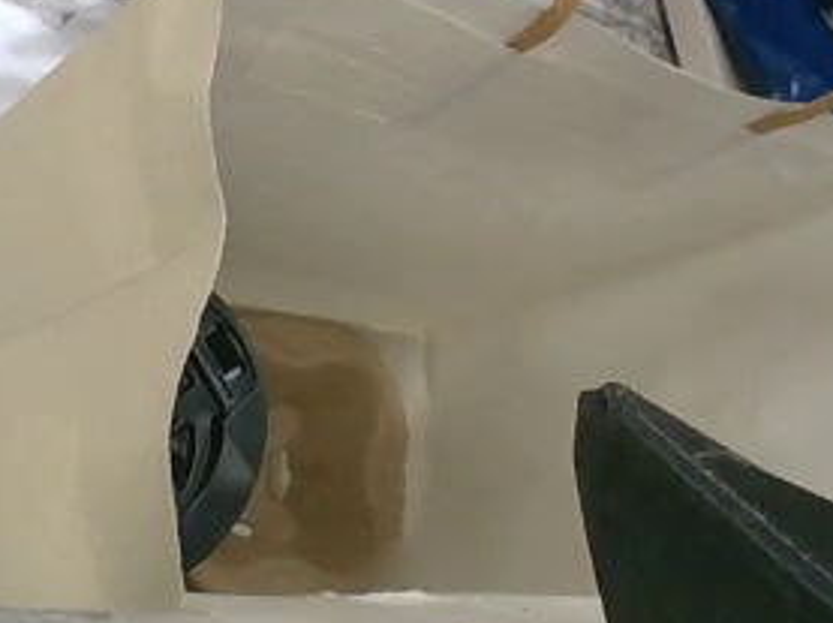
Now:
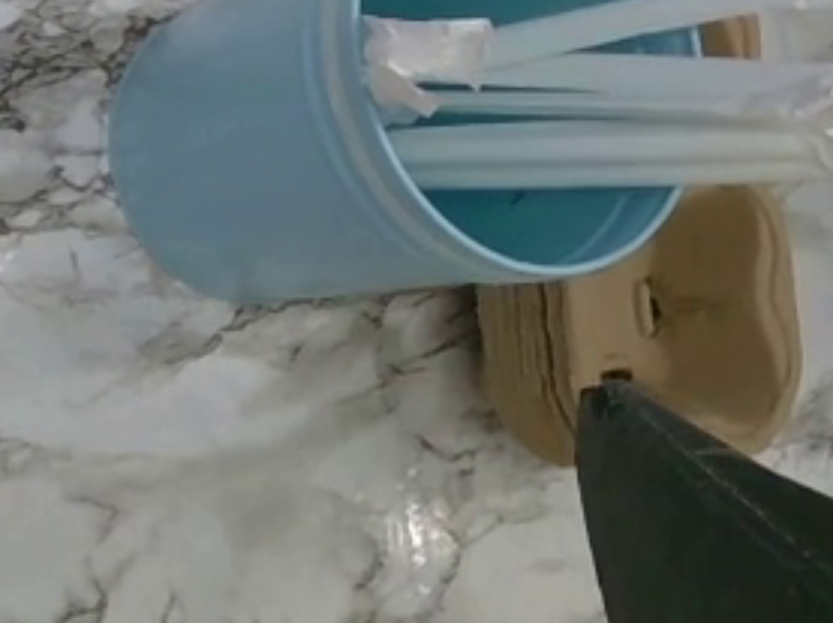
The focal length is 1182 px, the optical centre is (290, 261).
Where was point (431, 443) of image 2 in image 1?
hidden
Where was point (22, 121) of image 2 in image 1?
out of view
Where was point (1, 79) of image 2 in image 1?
out of view
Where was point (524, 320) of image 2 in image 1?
out of view
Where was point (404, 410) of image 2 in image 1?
hidden
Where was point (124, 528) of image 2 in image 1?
out of view
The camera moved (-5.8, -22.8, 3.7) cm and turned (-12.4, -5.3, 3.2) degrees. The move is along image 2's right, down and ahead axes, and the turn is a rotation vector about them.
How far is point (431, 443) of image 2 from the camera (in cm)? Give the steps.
In image 1: hidden, so can't triangulate
Estimated depth ≈ 43.9 cm
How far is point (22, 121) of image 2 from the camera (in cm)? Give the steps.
In image 1: out of view, so can't triangulate
Estimated depth ≈ 37.6 cm
